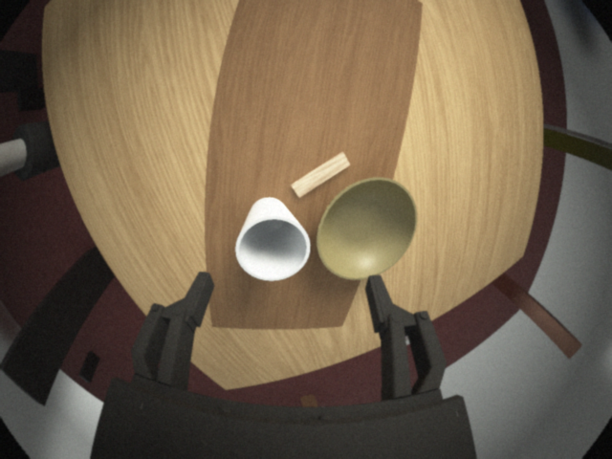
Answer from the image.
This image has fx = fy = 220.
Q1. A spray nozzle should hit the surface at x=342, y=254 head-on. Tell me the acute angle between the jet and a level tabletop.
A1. About 48°

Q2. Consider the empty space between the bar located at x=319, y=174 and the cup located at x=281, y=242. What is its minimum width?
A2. About 2.0 cm

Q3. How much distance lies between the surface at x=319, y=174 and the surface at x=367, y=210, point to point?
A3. About 8.5 cm

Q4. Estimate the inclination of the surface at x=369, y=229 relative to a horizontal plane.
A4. About 0°

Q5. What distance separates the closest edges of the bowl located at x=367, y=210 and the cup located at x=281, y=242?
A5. About 2.4 cm

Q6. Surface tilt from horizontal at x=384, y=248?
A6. About 47°

